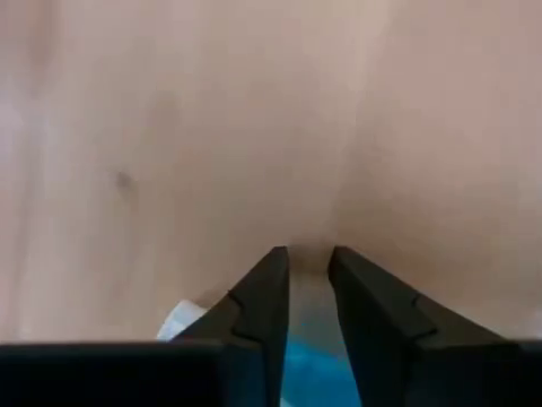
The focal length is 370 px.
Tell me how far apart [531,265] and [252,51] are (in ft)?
0.311

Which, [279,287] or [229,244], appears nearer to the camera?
[279,287]

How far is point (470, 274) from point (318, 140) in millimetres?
56

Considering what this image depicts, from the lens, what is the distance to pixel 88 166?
0.110 meters

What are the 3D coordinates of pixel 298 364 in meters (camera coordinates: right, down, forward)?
(0.008, 0.047, 0.108)

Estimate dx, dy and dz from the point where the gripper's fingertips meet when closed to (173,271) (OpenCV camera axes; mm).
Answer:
(-43, 3, 2)

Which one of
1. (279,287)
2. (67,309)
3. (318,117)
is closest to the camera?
(279,287)

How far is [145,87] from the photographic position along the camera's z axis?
10.3 cm

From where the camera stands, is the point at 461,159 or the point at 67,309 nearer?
the point at 461,159

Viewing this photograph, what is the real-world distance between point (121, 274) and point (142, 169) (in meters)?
0.033

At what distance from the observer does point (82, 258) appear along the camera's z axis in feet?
0.376

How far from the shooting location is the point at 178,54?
0.330 feet

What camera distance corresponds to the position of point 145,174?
0.108 meters

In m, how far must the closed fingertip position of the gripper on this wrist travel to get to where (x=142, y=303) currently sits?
0.055

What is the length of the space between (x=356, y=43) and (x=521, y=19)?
0.040m

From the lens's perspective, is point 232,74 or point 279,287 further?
point 232,74

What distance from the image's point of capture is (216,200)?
4.17 inches

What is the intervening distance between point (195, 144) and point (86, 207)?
4.0 centimetres

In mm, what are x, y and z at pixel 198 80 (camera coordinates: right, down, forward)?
(-20, -34, 101)

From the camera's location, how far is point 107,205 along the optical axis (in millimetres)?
111

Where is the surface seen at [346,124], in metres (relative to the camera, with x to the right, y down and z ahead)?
(0.020, -0.021, 0.098)

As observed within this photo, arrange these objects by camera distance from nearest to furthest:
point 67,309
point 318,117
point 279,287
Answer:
point 279,287, point 318,117, point 67,309

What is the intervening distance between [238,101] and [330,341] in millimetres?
74

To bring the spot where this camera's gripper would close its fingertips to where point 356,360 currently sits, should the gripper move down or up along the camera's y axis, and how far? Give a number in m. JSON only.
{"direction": "down", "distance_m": 0.020}

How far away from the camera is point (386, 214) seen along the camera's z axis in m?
0.100

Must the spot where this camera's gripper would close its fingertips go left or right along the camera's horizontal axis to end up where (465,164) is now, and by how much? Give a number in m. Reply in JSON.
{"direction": "right", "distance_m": 0.038}

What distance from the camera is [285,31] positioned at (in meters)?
0.096
